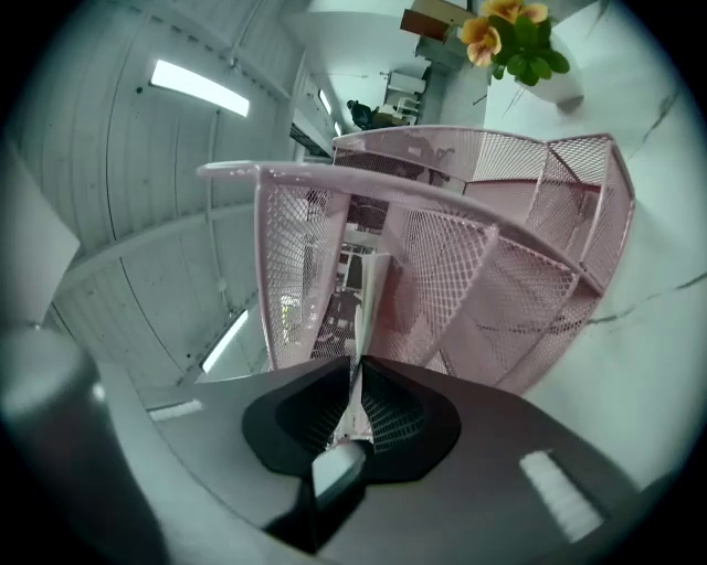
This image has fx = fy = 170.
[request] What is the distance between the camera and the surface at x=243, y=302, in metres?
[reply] 2.935 metres.
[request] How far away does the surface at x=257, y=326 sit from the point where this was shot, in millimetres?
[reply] 3646 millimetres.
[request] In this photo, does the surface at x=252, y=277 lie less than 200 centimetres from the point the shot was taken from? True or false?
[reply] False.
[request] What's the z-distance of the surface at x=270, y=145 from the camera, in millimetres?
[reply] 2394 millimetres.
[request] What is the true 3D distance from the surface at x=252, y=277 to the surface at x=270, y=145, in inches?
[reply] 102.2 inches.
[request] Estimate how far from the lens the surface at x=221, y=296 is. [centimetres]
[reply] 226.5 centimetres.
